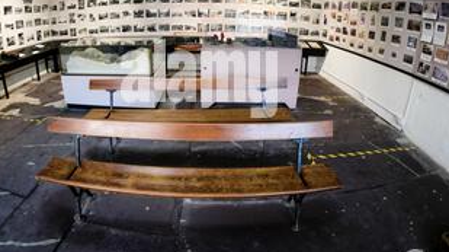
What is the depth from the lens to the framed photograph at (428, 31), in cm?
392.2
